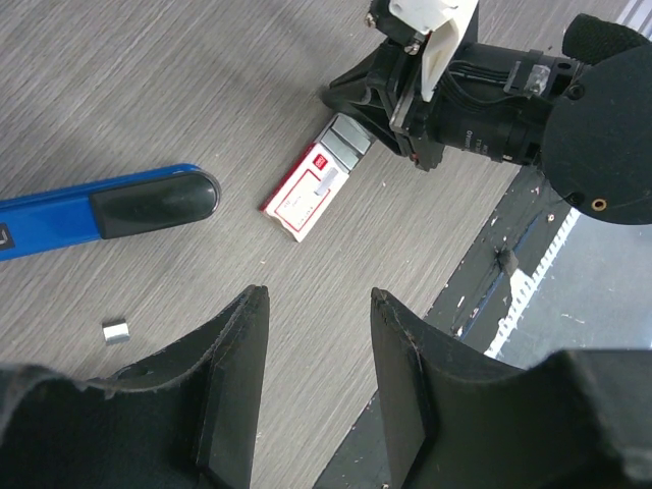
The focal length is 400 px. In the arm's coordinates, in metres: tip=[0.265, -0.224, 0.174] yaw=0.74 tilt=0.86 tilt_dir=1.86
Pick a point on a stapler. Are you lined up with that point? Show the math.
Stapler: at (103, 209)
Spot straight below the gripper: (218, 247)
Offset right in the picture ~ -0.070 m
Offset up in the picture ~ 0.030 m
Picture right, in the arm's axes = (cos(yaw), sin(yaw)) = (cos(0.74), sin(0.74)) = (0.738, 0.674)
Picture up, in the arm's axes = (-sin(yaw), cos(yaw)) = (-0.674, 0.738)
Move = offset right * picture right + offset up * picture up = -0.070 * (0.738, 0.674) + 0.030 * (-0.674, 0.738) = (-0.072, -0.025) m
Target = tip + move = (0.265, -0.224) + (-0.072, -0.025) = (0.193, -0.249) m
Length of the move = sqrt((-0.072)**2 + (-0.025)**2) = 0.076 m
Lined up (within 0.02 m)? 0.076 >= 0.02, so no
